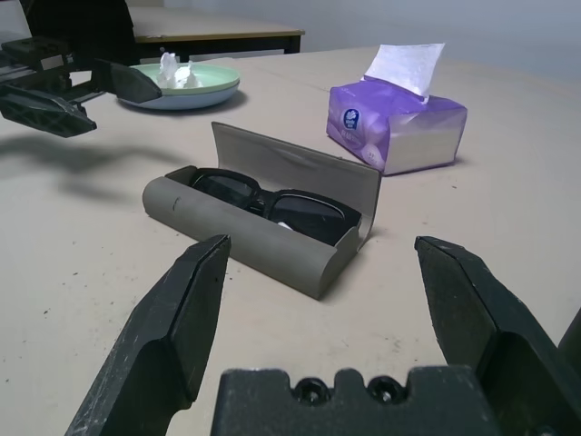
Prompt: Which is at a greater distance from the camera, the spot at pixel [408, 136] or the spot at pixel [149, 128]? Tell me briefly.
Response: The spot at pixel [149, 128].

Prompt: Which of the spot at pixel [182, 55] and the spot at pixel [322, 173] is the camera farther from? Tell me briefly.
Response: That's the spot at pixel [182, 55].

Prompt: How much distance separates the camera from the spot at pixel [401, 257]? Report lengths in centimetres. Tell me briefly.
Response: Somewhere near 24.5 centimeters.

Prompt: What is the direct line distance between the spot at pixel [403, 107] and the spot at pixel [149, 128]? Report lengths in centimetres. Tell me briefly.
Response: Roughly 28.3 centimeters.

Prompt: What's the distance between the spot at pixel [408, 136] and the spot at pixel [460, 326]? Report lengths in centimetres. Tell me briefly.
Response: Somewhere around 28.1 centimeters.

Prompt: Judging from the image, how far is the spot at pixel [182, 55] from the spot at pixel [401, 257]? Report lengths in centimetres. Tell me briefly.
Response: approx 119.3 centimeters

Prompt: Depth of the spot at pixel [460, 326] from the viewer? Report lengths in centimetres. Tell me briefly.
Response: Roughly 9.1 centimeters.

Prompt: What's the depth to the spot at pixel [403, 107]? Report lengths in centimetres. Tell me briefly.
Response: 34.1 centimeters from the camera.

